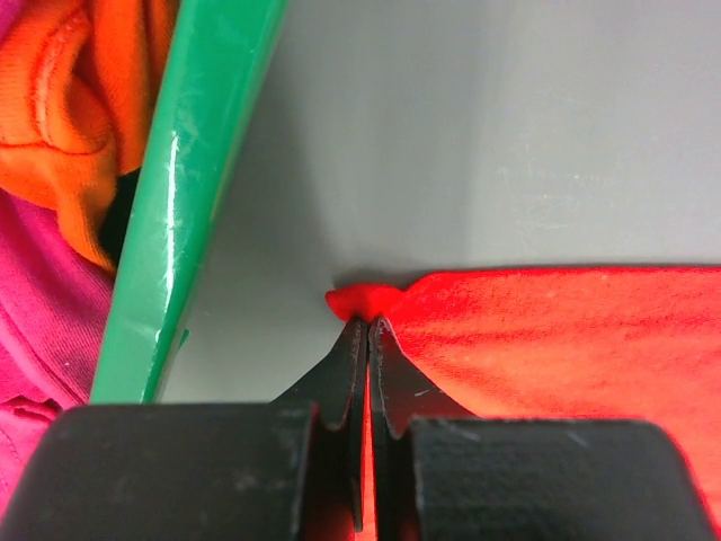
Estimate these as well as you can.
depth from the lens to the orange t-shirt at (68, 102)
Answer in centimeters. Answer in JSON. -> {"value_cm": 6.7}
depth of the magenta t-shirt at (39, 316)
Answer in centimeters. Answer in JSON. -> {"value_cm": 9.3}
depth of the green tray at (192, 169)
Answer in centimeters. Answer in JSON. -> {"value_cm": 6.2}
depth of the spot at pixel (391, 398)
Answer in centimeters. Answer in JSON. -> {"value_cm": 8.3}
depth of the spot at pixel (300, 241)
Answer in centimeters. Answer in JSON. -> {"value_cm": 13.6}
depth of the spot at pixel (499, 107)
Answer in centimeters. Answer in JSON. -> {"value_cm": 11.8}
